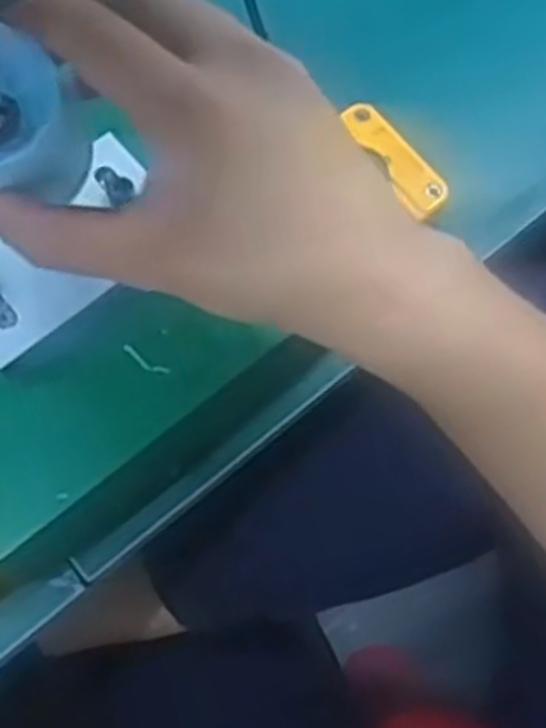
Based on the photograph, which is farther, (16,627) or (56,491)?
(16,627)

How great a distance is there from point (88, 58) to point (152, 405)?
165 millimetres

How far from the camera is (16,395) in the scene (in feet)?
1.34

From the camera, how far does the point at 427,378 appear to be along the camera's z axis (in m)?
0.33

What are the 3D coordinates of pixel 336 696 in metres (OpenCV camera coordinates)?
(0.040, 0.202, 0.615)

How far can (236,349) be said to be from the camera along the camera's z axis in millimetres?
416

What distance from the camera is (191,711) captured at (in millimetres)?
584

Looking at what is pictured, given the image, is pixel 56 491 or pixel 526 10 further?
pixel 526 10

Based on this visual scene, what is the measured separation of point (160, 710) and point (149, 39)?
1.381 ft

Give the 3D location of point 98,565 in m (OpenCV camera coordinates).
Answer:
(-0.078, 0.090, 0.461)

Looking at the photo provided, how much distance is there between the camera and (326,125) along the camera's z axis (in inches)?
11.60

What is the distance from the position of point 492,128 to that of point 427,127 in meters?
0.04

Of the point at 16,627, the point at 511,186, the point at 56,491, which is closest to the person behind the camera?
the point at 56,491

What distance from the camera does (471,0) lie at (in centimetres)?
55.8

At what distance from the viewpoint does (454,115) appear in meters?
0.55

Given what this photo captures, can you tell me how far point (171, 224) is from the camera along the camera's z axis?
30.1 centimetres

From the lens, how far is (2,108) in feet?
1.04

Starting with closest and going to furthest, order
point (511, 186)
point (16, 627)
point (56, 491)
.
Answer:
point (56, 491) < point (16, 627) < point (511, 186)

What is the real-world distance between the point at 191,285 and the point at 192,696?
35.0cm

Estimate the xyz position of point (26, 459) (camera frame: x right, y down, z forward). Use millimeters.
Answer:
(-97, 37, 404)

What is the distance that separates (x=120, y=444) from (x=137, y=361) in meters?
0.03

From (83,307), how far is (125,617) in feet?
0.81

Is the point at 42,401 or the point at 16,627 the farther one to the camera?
the point at 16,627
